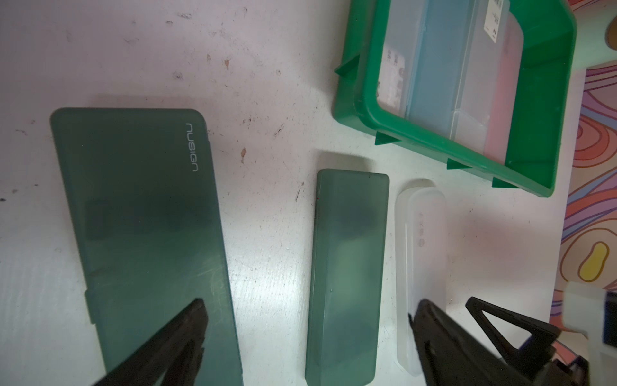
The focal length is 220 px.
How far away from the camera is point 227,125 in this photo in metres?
0.161

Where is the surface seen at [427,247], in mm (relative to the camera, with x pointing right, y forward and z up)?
(148, 270, -68)

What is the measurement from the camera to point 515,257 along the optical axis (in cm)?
41.1

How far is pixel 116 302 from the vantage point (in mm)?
119

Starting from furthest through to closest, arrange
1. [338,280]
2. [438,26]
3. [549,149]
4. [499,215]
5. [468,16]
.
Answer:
[499,215] > [549,149] > [468,16] > [438,26] > [338,280]

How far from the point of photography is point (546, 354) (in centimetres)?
23.6

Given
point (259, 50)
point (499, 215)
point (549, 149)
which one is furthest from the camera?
point (499, 215)

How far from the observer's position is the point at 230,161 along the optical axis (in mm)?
164

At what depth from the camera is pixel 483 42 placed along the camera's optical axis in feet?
0.859

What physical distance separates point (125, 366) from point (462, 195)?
0.374 meters

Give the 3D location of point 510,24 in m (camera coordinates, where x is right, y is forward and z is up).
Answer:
(0.279, 0.298, 0.213)

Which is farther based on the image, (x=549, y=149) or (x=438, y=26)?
(x=549, y=149)

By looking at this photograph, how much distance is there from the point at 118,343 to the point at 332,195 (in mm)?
160

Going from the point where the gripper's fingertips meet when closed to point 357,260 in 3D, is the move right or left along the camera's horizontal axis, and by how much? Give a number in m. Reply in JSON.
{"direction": "right", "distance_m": 0.045}

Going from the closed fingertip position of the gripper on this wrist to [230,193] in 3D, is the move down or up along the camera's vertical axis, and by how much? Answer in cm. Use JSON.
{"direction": "up", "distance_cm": 4.8}

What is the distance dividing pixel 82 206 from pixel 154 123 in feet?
0.172

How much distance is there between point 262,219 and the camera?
17.8cm

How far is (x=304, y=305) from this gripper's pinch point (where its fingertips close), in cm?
11.8

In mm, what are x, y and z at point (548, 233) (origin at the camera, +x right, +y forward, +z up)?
(539, 485, -93)

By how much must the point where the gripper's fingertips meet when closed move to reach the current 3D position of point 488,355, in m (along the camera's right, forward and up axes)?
(0.052, -0.032, 0.005)

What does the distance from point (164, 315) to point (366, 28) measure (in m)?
0.215

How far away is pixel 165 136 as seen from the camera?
0.404ft

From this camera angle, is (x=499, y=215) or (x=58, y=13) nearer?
(x=58, y=13)

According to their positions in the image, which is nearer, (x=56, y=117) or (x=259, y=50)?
(x=56, y=117)

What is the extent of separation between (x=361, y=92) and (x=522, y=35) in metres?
0.365

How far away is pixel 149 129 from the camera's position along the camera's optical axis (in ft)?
0.392

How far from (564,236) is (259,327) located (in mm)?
806
